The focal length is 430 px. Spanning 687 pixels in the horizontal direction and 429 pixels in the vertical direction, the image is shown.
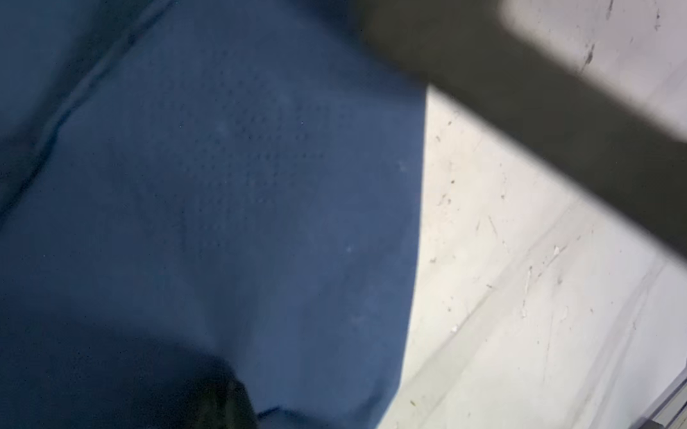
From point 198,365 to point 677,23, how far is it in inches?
16.90

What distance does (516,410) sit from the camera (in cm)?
24.6

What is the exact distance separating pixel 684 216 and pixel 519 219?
16.4 cm

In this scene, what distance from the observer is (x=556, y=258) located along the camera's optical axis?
26.0 cm

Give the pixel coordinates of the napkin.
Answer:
[220,149]

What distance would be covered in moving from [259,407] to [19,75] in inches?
3.40

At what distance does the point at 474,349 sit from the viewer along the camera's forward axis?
202mm

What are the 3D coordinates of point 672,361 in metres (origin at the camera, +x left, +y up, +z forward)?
(-0.298, -0.125, 0.534)

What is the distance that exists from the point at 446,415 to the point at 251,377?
0.111 m

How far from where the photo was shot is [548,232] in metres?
0.246

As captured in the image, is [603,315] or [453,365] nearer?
[453,365]

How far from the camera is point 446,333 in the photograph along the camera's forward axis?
0.182m

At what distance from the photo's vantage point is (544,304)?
25.5 cm

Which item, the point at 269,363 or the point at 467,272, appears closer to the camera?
the point at 269,363

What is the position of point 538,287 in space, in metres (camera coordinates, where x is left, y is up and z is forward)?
(-0.088, -0.031, 0.246)

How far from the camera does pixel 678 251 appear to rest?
0.059 metres

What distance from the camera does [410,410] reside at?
17.1 centimetres

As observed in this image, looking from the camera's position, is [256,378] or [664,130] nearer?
[664,130]
